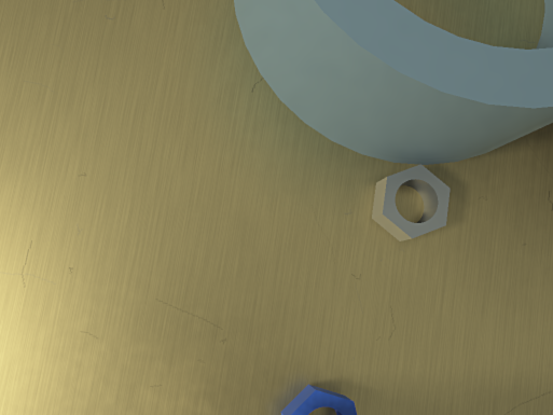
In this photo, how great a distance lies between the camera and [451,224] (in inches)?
6.04

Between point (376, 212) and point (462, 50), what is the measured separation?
0.050 m

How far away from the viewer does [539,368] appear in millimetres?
152

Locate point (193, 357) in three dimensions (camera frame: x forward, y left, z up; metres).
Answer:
(0.139, 0.020, -0.036)

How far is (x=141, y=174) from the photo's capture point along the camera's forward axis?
0.143 metres

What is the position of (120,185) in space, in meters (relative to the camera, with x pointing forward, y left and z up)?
(0.142, 0.038, 0.005)

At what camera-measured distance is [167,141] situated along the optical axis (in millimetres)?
145

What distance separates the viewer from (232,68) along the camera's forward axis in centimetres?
15.0

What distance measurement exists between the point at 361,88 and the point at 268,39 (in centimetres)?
2.8

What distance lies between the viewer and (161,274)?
0.461 ft

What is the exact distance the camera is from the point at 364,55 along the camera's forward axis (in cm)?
10.6

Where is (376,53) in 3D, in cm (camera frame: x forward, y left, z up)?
(10.5, -1.8, 2.7)

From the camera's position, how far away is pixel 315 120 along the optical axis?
14.6cm

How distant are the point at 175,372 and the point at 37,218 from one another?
0.049 metres

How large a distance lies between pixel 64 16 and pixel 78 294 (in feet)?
0.228

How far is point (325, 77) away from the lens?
0.123 metres

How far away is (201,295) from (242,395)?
2.5 centimetres
